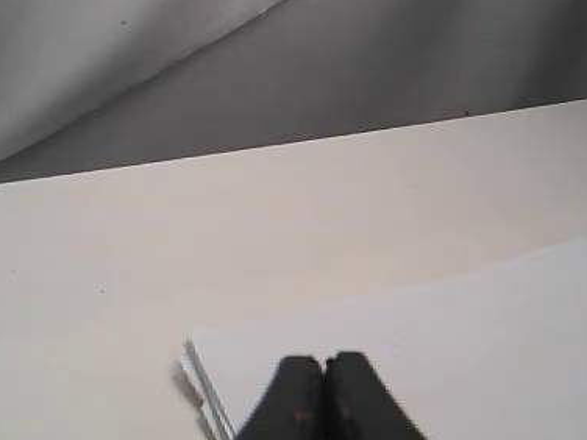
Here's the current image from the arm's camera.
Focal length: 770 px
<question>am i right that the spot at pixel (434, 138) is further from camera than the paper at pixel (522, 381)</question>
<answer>Yes.</answer>
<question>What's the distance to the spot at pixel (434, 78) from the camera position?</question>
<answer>The depth is 40.4 inches.</answer>
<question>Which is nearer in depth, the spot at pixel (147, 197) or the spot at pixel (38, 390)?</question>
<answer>That's the spot at pixel (38, 390).</answer>
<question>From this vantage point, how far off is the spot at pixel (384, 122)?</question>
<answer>Maybe 40.3 inches.</answer>
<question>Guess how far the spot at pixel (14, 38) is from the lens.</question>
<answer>Somewhere near 30.4 inches.</answer>
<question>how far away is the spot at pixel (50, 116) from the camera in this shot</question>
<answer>Depth: 32.2 inches.</answer>
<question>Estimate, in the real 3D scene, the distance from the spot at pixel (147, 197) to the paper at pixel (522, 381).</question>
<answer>About 13.6 inches.</answer>
